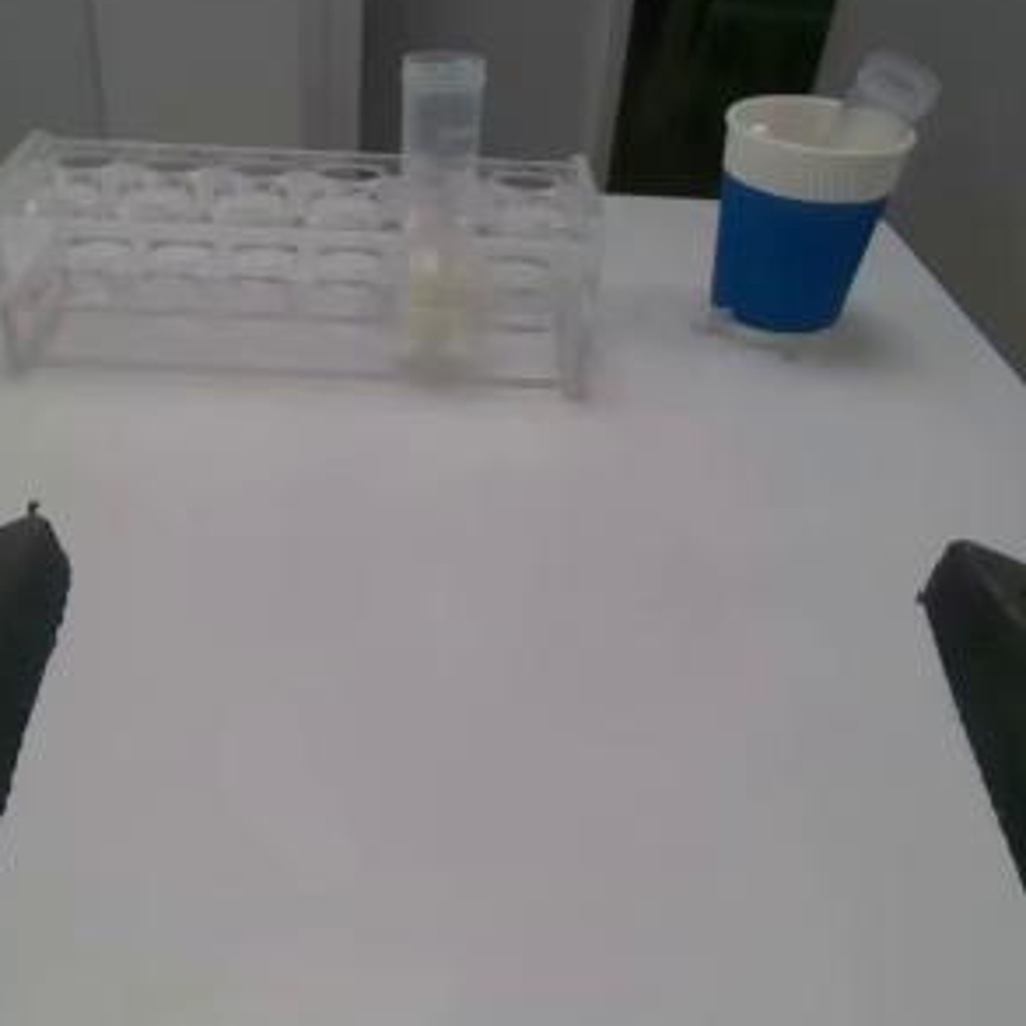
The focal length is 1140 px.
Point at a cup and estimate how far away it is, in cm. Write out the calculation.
Pixel: (810, 169)
Edge pixels: (743, 337), (830, 101)
Size in the image = √((830 - 743)² + (337 - 101)²) = 252 px
True size ≈ 10.8 cm
Depth = focal length · true size / size in the image = 1140 · 10.8 / 252 = 48.9 cm
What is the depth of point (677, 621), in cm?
35.6
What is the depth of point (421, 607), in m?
0.357
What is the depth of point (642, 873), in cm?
28.0
